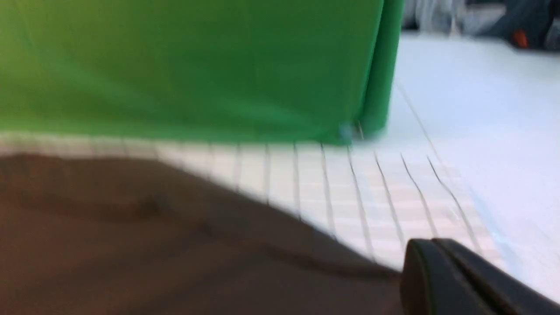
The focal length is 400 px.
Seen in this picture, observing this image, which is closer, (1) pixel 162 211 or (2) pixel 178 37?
(1) pixel 162 211

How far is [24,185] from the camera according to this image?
52.4 cm

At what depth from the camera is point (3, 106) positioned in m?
0.654

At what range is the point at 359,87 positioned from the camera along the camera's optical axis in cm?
62.7

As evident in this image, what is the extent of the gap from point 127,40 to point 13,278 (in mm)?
349

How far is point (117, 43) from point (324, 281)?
1.471 ft

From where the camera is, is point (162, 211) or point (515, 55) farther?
point (515, 55)

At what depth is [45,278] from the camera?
416 mm

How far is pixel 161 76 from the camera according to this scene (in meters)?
0.619

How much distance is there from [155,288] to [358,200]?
0.298 m

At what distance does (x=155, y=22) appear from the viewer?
0.568 meters

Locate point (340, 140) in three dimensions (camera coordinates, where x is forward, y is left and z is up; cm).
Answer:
(67.5, -8.8, 4.1)

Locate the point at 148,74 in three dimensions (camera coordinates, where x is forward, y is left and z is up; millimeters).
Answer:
(617, 217, 141)

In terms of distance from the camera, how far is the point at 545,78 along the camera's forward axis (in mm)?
959

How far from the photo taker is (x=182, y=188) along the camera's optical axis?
0.546 meters

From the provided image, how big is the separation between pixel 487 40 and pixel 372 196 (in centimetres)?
78.8

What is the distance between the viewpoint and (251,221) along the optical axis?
20.09 inches

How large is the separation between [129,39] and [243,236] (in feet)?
1.107

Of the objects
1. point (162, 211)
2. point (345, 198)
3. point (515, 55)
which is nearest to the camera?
point (162, 211)

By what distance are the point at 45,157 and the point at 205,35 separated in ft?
0.950

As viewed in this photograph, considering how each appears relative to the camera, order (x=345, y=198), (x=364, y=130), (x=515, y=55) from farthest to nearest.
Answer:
(x=515, y=55)
(x=364, y=130)
(x=345, y=198)

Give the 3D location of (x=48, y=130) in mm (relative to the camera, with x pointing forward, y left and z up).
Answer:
(624, 375, 54)

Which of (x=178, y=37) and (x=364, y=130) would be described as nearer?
(x=178, y=37)
